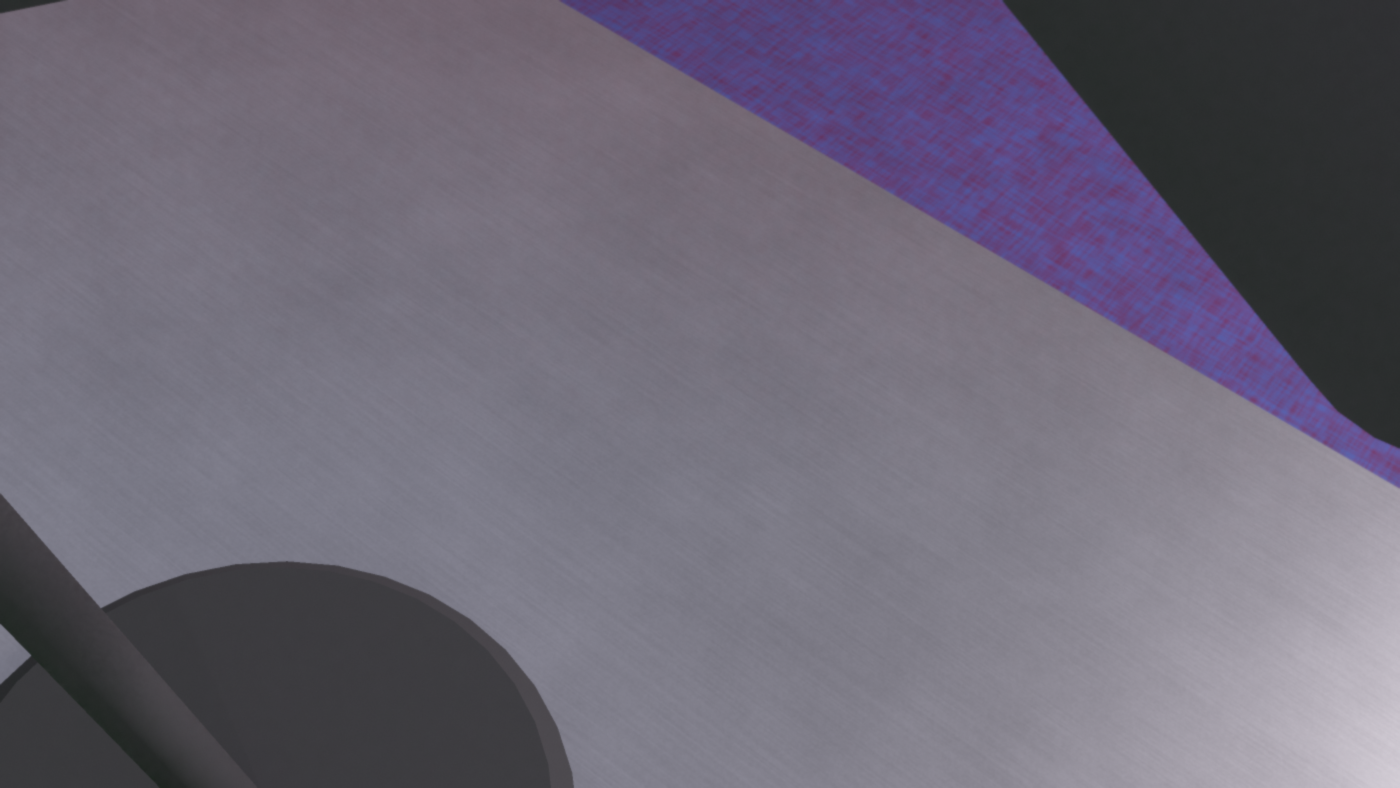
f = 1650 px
Which sits closer to the camera, the spot at pixel 1123,666 or the spot at pixel 2,751, in this frame?
=> The spot at pixel 2,751.
Report the depth value at the spot at pixel 199,521.
=> About 364 millimeters.
If you measured from the camera, would the spot at pixel 1305,379 or the spot at pixel 1335,199 be closer?
=> The spot at pixel 1335,199.
Camera distance of the spot at pixel 124,466?
=> About 371 millimeters.
Give me the direct distance from the spot at pixel 1123,666 to the spot at pixel 124,466.
=> About 229 millimeters.
Give me the range from the camera to the spot at pixel 1377,737.
=> About 366 millimeters.
